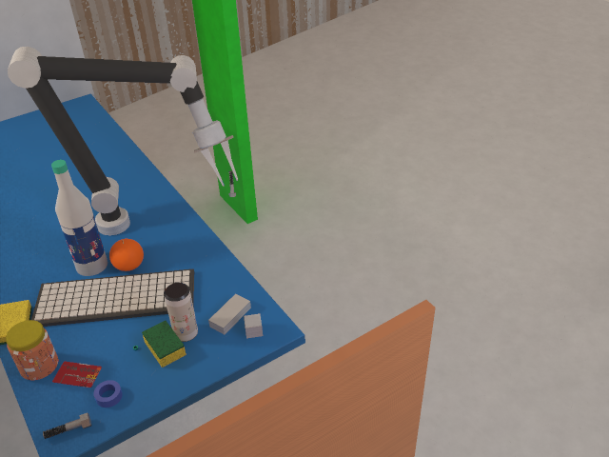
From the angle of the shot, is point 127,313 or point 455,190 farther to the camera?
point 455,190

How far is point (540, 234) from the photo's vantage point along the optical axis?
2.987 metres

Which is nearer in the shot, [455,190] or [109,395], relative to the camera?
[109,395]

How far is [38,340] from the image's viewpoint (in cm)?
130.2

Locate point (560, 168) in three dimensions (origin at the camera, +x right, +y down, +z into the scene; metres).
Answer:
(1.311, -0.304, 3.369)

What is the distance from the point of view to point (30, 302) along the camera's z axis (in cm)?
152.4

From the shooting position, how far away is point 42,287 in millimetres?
1542

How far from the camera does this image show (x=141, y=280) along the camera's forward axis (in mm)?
1548

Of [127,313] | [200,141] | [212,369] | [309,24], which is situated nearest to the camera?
[212,369]

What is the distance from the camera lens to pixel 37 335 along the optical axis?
1.305m

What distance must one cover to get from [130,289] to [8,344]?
0.303m

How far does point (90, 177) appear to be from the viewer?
1.593 metres

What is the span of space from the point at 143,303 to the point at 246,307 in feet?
0.777

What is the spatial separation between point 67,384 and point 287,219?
1.866 m

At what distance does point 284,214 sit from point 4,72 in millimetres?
1434

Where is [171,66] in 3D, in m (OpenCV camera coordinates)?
(-0.316, -0.386, 1.569)

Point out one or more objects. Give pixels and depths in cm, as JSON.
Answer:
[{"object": "sponge", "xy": [164, 344], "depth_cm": 137.3}, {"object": "block", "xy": [229, 313], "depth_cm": 144.7}]

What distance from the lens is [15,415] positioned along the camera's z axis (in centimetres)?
233.9
